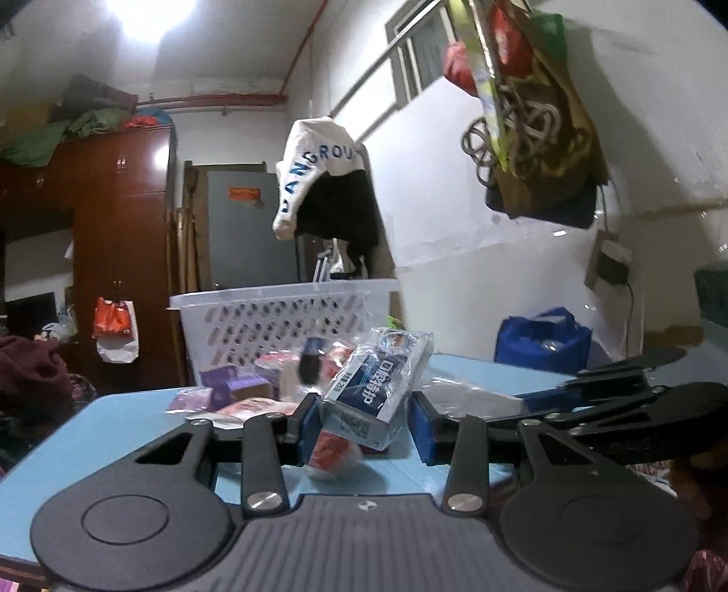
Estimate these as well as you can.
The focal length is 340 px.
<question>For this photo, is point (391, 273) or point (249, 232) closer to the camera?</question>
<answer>Point (391, 273)</answer>
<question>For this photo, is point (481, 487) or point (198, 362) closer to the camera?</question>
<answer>Point (481, 487)</answer>
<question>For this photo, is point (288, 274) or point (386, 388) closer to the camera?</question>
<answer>Point (386, 388)</answer>
